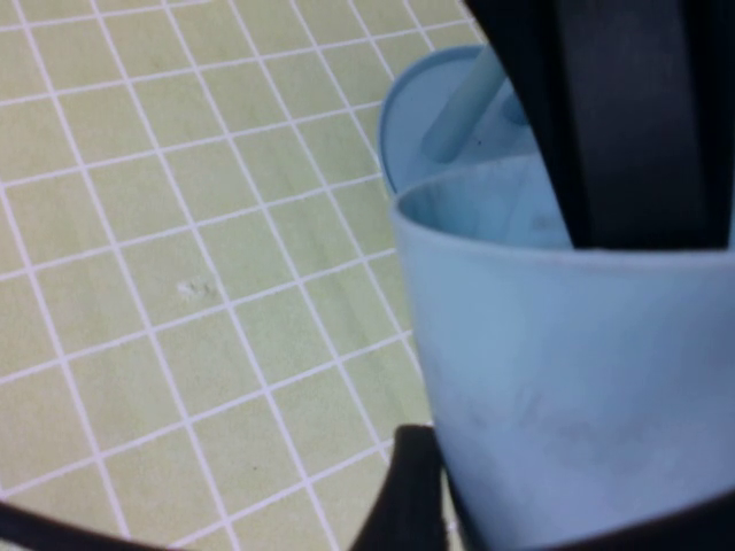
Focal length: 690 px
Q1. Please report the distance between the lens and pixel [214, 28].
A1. Around 44.1 cm.

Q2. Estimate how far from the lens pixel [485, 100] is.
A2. Around 39.5 cm.

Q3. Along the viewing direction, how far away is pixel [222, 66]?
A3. Around 43.0 cm.

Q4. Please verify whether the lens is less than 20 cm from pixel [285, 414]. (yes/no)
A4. No.

